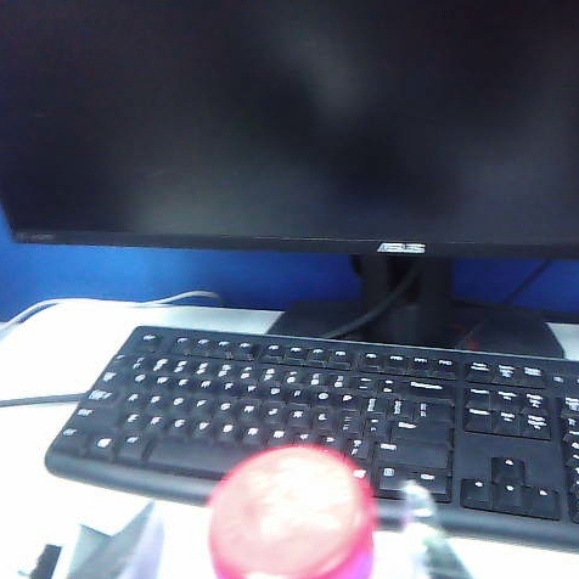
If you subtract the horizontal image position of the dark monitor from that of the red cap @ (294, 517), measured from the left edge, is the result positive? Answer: no
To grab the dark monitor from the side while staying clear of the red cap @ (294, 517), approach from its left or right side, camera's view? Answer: right
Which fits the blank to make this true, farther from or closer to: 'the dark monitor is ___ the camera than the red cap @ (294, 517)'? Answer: farther from
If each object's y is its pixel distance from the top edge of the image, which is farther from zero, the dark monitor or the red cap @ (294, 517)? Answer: the red cap
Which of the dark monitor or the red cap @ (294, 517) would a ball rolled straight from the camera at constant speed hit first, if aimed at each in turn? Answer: the red cap
